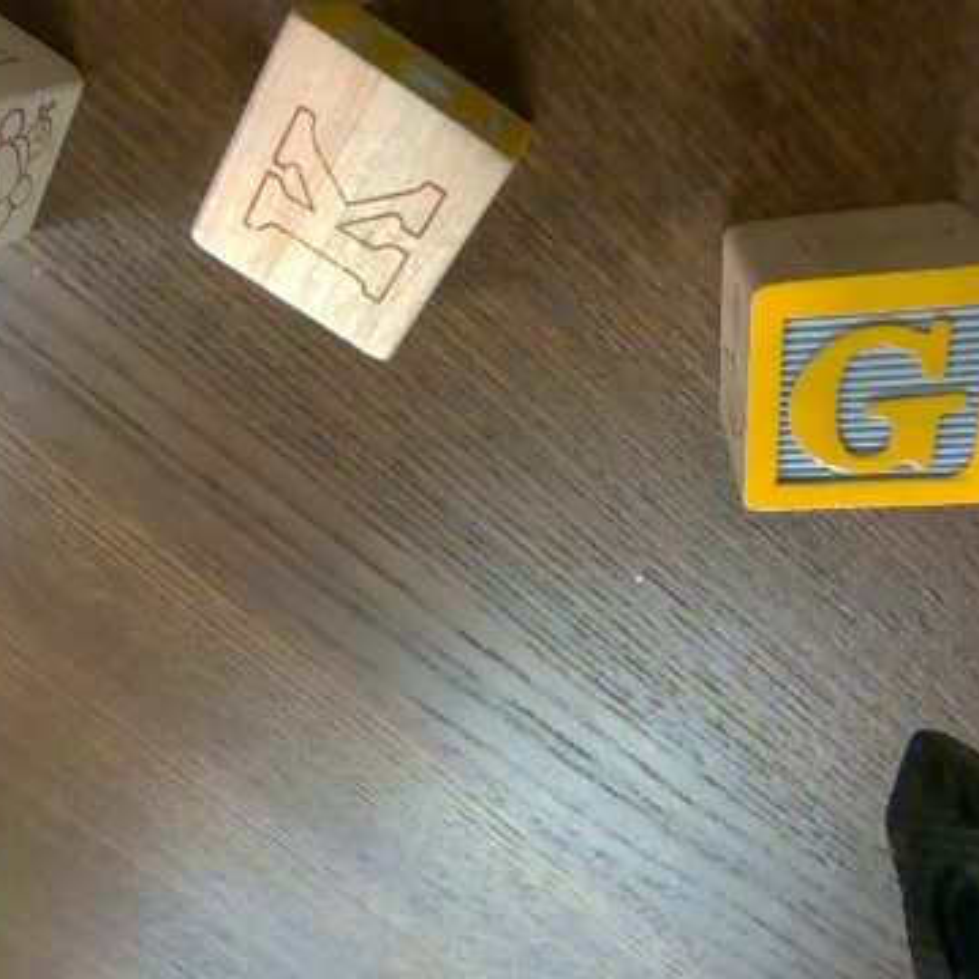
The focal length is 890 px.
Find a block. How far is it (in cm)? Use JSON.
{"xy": [373, 153], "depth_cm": 10.4}
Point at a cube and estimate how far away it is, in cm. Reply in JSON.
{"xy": [879, 300], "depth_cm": 10.0}
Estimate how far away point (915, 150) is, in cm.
11.7
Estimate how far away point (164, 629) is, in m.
0.187
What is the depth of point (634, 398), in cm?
14.2
